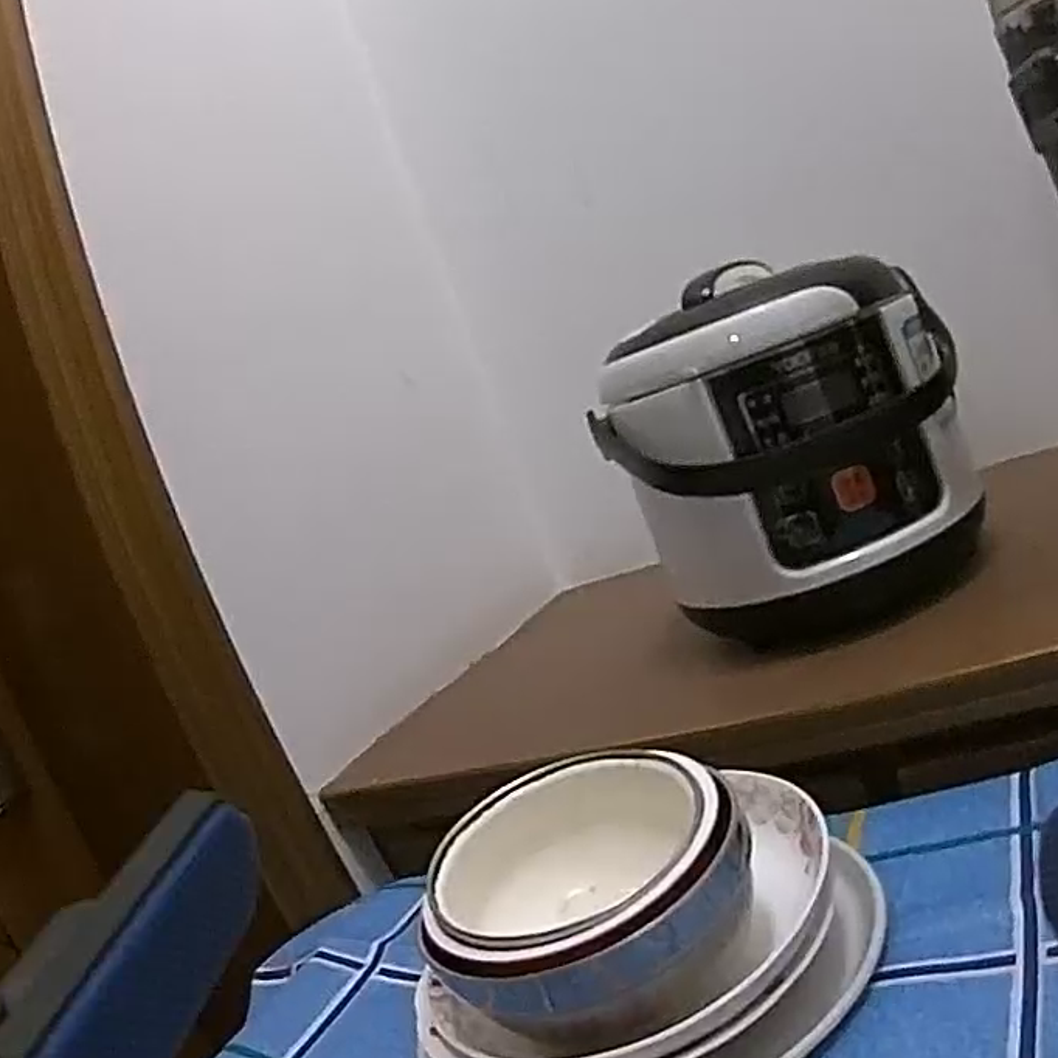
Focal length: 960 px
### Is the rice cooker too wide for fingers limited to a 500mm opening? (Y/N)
N.

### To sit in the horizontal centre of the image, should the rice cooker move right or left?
left

